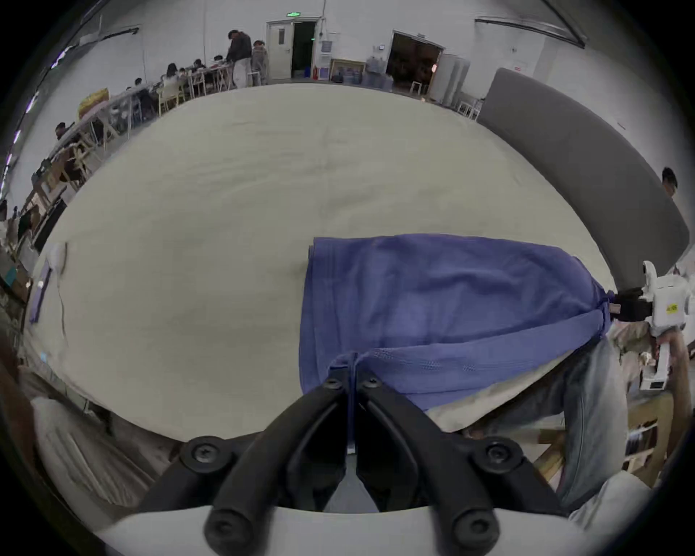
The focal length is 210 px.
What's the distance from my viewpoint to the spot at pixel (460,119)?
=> The spot at pixel (460,119) sits about 789 millimeters away.
